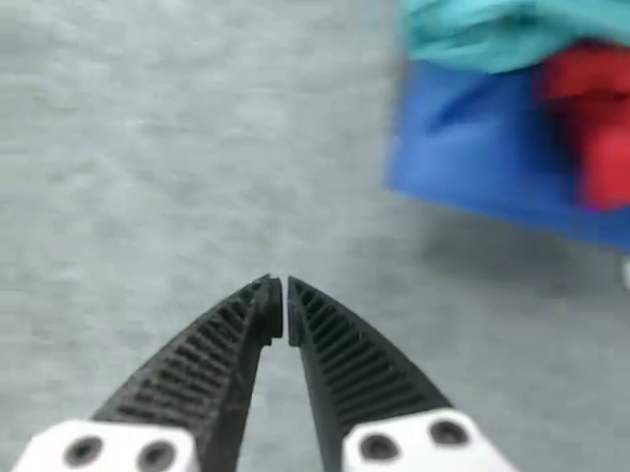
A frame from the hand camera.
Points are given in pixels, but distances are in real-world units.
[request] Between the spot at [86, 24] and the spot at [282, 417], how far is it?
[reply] 18.1 cm
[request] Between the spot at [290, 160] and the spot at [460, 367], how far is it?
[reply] 11.1 cm
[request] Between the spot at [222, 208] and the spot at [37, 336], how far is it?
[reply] 8.6 cm
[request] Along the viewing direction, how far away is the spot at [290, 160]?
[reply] 18.9 cm
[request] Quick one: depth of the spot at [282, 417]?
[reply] 17.8 cm
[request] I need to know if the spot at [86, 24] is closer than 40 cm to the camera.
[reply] yes
